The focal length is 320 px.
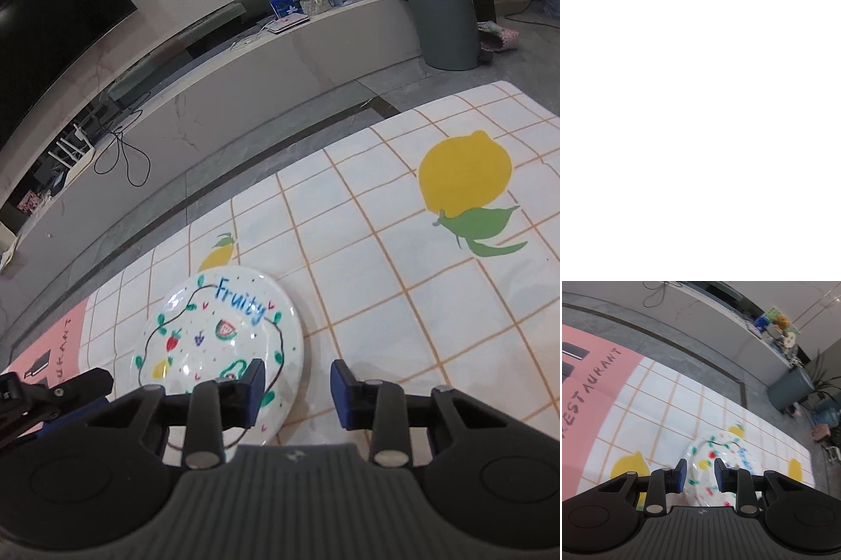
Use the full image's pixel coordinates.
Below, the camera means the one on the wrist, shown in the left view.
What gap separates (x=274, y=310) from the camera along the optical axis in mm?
196

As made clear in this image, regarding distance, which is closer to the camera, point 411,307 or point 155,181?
point 411,307

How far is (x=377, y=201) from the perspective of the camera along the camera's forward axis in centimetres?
21.2

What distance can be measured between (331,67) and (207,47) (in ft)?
1.787

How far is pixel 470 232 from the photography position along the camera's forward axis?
16.9 centimetres

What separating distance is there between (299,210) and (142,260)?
0.174 metres

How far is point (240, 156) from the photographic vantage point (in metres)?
1.085

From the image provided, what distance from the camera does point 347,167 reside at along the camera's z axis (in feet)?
0.796

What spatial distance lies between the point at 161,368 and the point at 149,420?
164mm

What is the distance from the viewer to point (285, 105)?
3.576ft

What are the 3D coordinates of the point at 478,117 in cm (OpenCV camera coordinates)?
(16.3, -13.9, 20.9)

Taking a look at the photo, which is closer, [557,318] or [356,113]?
[557,318]

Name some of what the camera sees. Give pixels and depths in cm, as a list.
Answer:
- lemon-print tablecloth [432,301]: 16.2 cm
- long white counter [216,86]: 97.6 cm
- white plate [221,344]: 20.6 cm
- grey bin [450,34]: 74.0 cm

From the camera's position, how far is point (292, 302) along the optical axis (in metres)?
0.192

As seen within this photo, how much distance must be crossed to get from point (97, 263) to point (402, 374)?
136.1 cm

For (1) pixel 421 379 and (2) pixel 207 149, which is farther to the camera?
(2) pixel 207 149

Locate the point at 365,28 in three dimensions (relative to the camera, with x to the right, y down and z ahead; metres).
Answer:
(0.290, -0.913, 0.873)

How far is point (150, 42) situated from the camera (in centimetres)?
94.9
